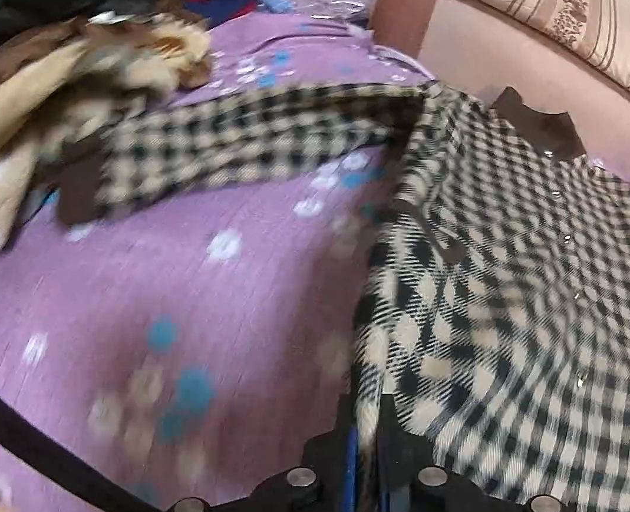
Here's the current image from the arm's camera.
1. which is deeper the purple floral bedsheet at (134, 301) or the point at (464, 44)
The point at (464, 44).
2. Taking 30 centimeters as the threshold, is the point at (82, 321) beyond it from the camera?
No.
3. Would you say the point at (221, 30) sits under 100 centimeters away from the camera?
Yes.
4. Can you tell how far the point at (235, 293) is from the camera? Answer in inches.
9.6 inches.
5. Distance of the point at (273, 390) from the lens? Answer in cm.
20.5 centimeters.
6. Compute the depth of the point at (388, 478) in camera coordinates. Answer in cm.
7.1 centimeters.
